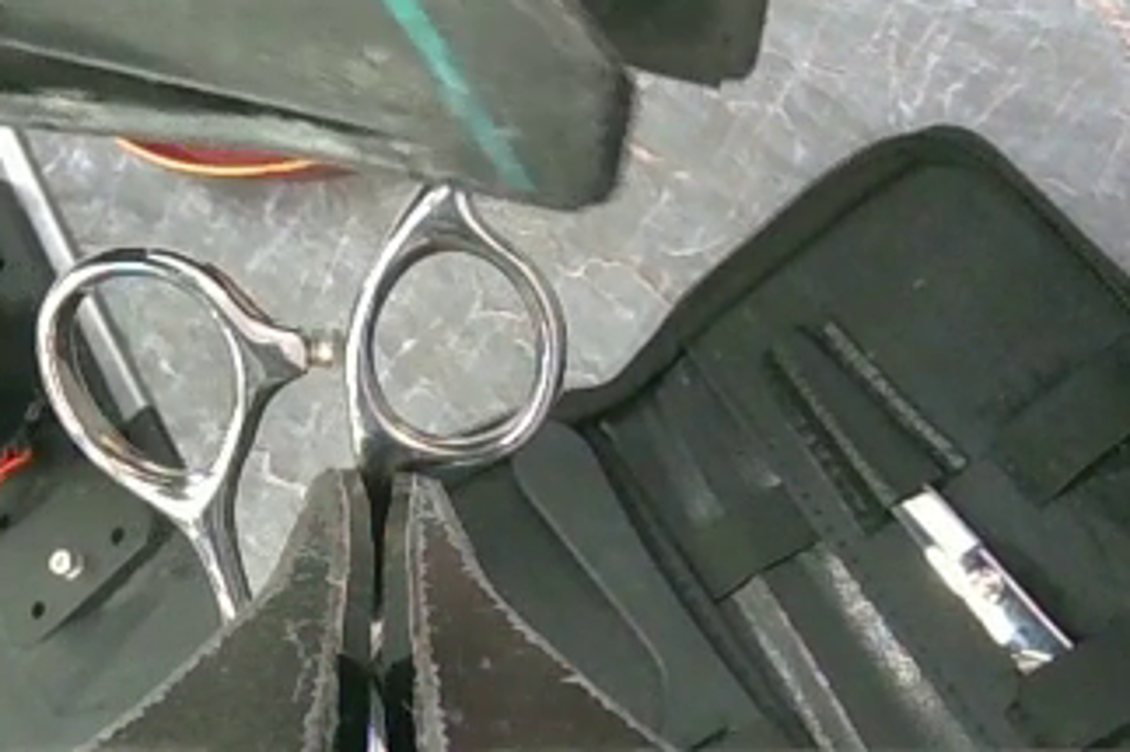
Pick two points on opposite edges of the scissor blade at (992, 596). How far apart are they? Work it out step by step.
True size ≈ 4.6 cm
Edge pixels: (909, 501), (1048, 659)
Size in pixels = sqrt((1048 - 909)^2 + (659 - 501)^2) = 210 px
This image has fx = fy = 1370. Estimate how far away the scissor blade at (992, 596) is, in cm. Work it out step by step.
Depth = focal length * true size / size in pixels = 1370 * 4.6 / 210 = 30.0 cm
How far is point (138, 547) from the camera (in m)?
0.451
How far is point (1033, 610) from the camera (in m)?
0.298
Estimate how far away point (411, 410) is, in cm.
42.3
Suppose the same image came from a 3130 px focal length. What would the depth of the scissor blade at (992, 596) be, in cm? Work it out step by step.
Depth = focal length * true size / size in pixels = 3130 * 4.6 / 210 = 68.6 cm
